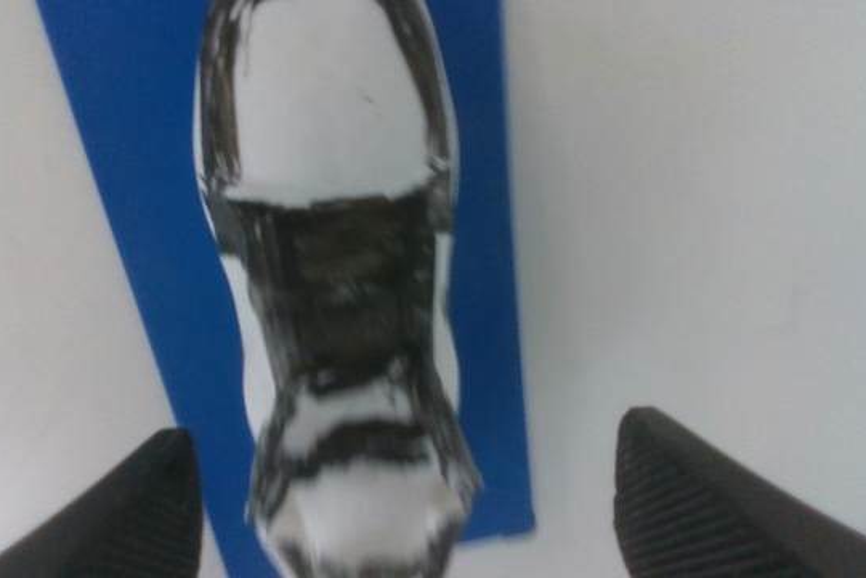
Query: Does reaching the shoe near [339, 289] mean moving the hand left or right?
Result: Left!
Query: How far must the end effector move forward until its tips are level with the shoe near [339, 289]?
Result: Roughly 18 millimetres.
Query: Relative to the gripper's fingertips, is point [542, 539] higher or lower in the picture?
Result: Lower.
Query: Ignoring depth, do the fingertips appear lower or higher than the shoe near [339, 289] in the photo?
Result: Lower.
